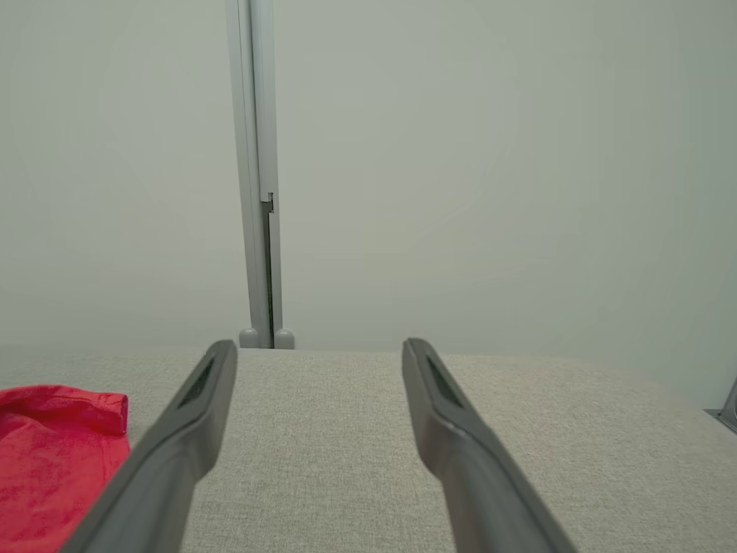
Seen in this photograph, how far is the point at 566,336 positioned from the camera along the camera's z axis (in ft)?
2.742

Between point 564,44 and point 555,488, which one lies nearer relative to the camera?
point 555,488

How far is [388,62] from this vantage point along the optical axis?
651 mm

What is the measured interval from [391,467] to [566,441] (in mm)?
146

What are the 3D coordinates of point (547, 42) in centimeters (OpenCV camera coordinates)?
(26.8, -35.4, 66.1)

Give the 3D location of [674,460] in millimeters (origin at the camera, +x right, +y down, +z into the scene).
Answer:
(229, 139, 334)

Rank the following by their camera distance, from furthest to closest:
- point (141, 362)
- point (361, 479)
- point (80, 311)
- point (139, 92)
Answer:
point (80, 311)
point (139, 92)
point (141, 362)
point (361, 479)

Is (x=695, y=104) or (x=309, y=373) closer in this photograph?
(x=309, y=373)

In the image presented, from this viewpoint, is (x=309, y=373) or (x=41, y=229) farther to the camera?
(x=41, y=229)

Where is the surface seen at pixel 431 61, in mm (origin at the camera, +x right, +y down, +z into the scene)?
(96, -331, 656)

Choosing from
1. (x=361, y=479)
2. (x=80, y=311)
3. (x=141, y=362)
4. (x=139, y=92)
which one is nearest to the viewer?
(x=361, y=479)

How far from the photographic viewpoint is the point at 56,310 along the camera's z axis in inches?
29.15

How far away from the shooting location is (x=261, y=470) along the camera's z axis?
0.891ft

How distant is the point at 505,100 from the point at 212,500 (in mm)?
681

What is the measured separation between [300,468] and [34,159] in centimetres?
73.9

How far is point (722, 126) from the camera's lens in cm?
72.5

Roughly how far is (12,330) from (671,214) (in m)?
1.269

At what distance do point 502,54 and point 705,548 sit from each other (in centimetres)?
64.3

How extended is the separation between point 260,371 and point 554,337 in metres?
0.629

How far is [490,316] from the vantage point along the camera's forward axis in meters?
0.810

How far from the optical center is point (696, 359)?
0.874 metres

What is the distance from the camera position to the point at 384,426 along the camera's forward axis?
333mm

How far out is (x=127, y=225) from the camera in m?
0.699
